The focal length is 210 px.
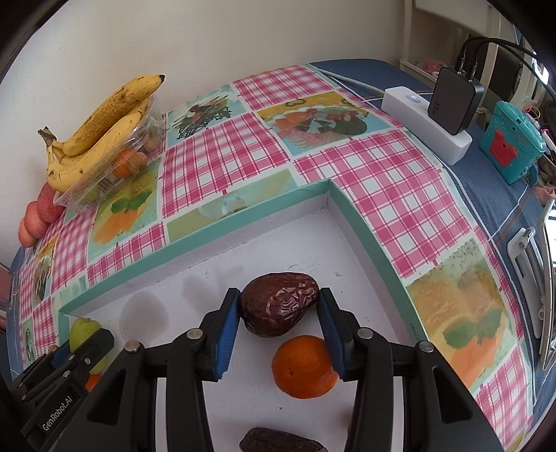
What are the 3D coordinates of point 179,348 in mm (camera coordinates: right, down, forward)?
(-35, 39, 64)

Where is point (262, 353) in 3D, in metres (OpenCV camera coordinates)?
(-0.009, 0.070, 0.118)

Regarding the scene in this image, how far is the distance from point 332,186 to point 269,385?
5.14 inches

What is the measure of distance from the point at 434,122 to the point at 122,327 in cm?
35.5

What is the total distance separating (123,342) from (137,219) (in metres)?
0.117

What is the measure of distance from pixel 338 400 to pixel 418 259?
10.9 cm

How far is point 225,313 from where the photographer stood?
88 mm

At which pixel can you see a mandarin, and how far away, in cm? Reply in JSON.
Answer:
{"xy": [303, 366], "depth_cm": 8.7}

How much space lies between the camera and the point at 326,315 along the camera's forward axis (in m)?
0.093

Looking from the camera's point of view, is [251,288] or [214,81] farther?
[214,81]

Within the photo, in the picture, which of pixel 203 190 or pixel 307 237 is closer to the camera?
pixel 307 237

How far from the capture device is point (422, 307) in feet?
0.375

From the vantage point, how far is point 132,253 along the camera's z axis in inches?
6.35

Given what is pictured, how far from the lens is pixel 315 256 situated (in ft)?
0.456

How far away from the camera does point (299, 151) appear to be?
0.572 feet

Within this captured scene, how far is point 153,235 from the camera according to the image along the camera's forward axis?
0.164m

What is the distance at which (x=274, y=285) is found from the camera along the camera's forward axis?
10.6 cm

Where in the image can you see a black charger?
[451,99]

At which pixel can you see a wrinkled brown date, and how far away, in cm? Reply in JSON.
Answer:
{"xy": [280, 304], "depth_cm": 10.1}

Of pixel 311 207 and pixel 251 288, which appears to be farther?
pixel 311 207

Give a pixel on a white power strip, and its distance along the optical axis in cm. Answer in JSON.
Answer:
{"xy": [423, 121], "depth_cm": 16.0}
